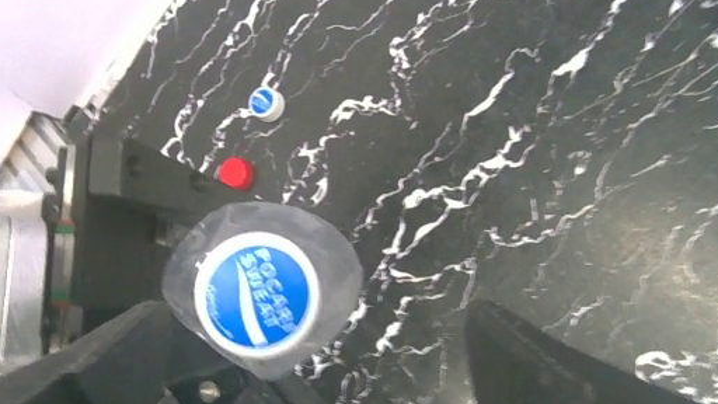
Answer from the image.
Measured from the fingertips, the blue cap at pixel (255, 292) is 19 millimetres away.
